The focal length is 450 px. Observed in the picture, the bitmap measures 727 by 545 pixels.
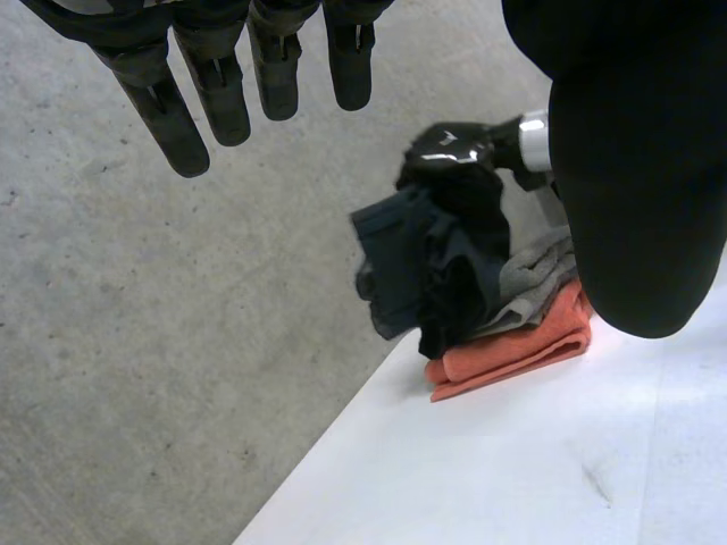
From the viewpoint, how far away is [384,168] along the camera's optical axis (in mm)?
1124

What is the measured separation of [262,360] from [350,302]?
234 millimetres

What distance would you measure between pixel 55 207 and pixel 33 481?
0.36 metres

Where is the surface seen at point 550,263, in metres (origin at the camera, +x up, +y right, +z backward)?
(0.015, 0.229, -0.549)

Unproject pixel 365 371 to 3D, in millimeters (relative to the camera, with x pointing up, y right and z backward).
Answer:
(-190, 1, -886)

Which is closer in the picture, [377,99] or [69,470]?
[69,470]

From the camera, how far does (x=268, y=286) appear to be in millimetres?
809

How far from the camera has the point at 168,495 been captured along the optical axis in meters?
0.61

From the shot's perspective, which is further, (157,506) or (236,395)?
(236,395)

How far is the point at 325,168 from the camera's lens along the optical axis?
39.15 inches

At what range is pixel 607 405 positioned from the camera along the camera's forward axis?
1.345 feet

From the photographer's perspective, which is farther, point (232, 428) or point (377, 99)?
point (377, 99)

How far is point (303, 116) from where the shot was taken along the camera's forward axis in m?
1.00

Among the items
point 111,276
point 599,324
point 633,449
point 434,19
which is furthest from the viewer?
point 434,19

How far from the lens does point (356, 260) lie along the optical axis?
964mm

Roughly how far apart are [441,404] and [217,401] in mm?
344

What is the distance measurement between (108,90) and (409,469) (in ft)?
2.45

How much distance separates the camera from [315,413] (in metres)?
0.79

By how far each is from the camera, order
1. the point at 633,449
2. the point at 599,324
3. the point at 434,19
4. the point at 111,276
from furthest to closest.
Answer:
the point at 434,19 > the point at 111,276 > the point at 599,324 > the point at 633,449

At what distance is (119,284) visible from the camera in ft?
2.15

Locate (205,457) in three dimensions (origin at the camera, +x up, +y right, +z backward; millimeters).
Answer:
(-266, -235, -652)

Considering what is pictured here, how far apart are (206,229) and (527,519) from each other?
2.103ft

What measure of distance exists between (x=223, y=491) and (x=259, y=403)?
0.451 ft
